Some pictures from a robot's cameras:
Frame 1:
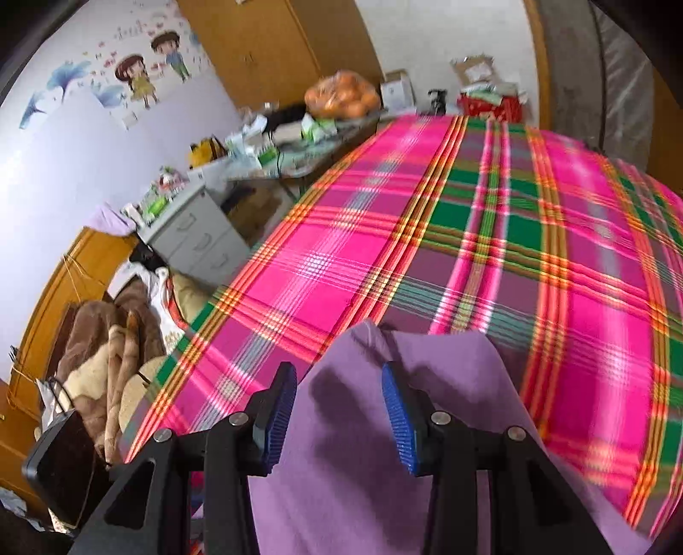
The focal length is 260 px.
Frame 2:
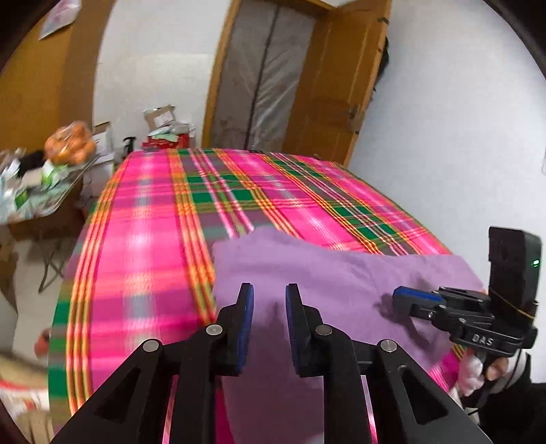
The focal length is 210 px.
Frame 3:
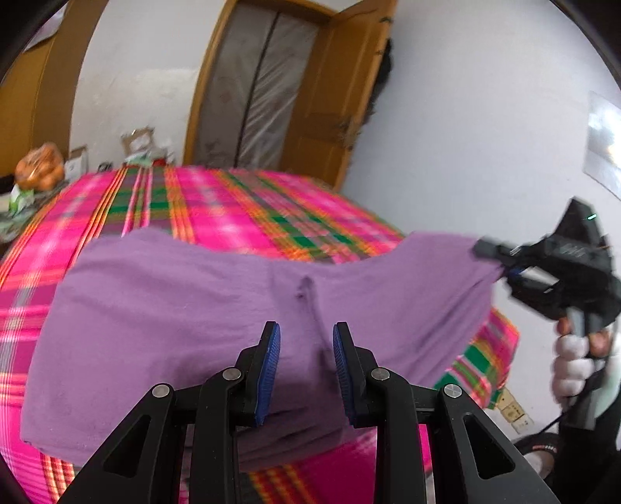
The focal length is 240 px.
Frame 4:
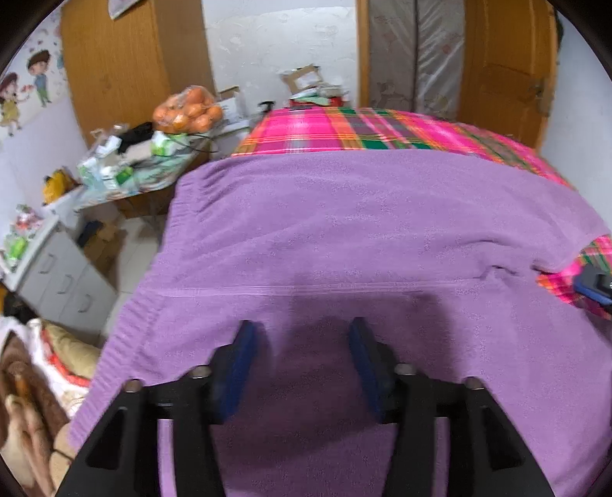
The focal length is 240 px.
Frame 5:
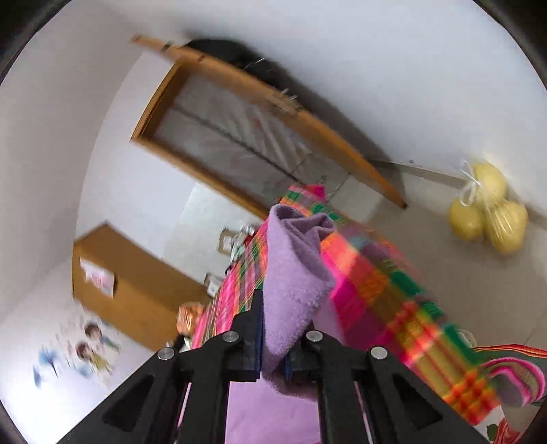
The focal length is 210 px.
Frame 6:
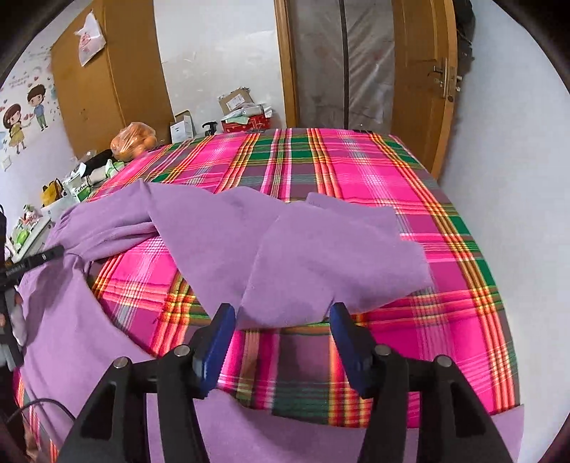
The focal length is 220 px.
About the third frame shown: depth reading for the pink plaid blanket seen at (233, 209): 0.387 m
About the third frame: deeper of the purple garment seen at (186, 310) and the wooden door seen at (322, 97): the wooden door
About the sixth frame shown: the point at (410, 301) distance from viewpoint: 0.160 m
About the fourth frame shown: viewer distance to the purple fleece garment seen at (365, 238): 0.154 m
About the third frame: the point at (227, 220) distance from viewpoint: 0.347 m
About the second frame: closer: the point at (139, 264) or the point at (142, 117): the point at (139, 264)
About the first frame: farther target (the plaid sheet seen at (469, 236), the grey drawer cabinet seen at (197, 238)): the grey drawer cabinet
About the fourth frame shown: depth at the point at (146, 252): 1.204 m
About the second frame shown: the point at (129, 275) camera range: 0.191 m
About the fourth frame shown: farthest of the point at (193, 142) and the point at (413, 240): the point at (193, 142)
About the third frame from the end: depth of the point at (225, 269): 0.143 m
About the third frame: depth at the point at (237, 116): 1.618 m
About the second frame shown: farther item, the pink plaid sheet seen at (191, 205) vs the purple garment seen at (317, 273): the pink plaid sheet
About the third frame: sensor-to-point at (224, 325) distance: 0.154 m
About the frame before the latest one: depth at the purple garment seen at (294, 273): 0.087 m
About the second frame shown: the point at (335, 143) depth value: 1.221 m
